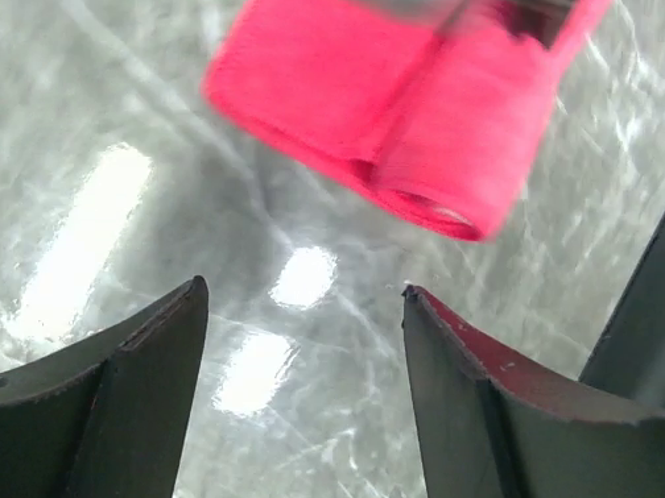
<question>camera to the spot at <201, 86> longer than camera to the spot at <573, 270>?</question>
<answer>No.</answer>
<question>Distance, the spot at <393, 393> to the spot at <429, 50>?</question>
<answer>Best guess: 7.0 inches.</answer>
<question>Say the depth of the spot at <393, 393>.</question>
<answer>Depth: 11.1 inches.</answer>
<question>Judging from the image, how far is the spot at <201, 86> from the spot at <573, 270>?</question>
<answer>~9.0 inches</answer>
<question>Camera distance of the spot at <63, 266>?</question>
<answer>The depth is 9.1 inches.</answer>
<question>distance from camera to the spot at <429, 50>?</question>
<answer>9.7 inches from the camera.</answer>
